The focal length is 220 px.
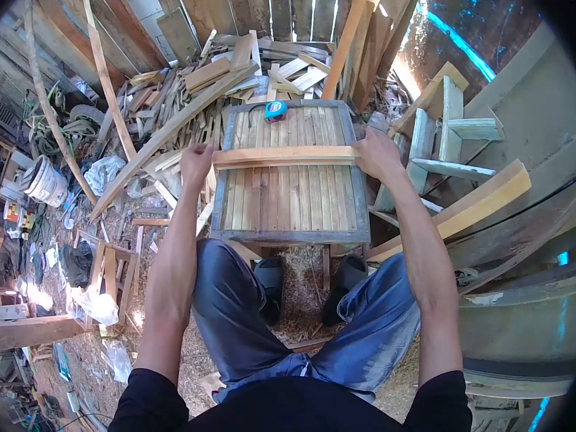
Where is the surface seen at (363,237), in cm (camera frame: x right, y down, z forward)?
(15.7, 4.3, 43.8)

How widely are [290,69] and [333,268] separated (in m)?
0.87

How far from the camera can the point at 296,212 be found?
47.1cm

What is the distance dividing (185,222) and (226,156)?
7.90 inches

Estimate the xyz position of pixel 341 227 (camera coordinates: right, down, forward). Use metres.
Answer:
(0.112, 0.024, 0.452)

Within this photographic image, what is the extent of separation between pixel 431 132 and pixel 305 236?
1.779ft

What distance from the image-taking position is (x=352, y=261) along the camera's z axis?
0.69 metres

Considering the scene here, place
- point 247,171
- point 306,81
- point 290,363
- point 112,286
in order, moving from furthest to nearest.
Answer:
point 306,81
point 112,286
point 247,171
point 290,363

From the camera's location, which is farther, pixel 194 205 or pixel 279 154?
pixel 279 154

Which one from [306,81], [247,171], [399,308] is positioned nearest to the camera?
[399,308]

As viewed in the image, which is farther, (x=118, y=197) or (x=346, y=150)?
(x=118, y=197)

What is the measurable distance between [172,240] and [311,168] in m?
0.34

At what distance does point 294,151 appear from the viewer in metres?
0.47

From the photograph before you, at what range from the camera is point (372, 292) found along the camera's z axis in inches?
15.70

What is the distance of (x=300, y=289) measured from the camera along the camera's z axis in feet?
2.49

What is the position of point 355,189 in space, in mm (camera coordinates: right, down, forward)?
(149, -60, 475)

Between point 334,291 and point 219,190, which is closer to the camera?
point 219,190

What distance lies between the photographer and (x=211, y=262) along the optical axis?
0.34 meters

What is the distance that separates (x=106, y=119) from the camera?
0.84 meters

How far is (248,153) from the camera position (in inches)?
18.50

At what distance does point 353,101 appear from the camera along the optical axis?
3.058ft

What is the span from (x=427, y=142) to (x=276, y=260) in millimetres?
650

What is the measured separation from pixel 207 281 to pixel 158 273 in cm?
8.6
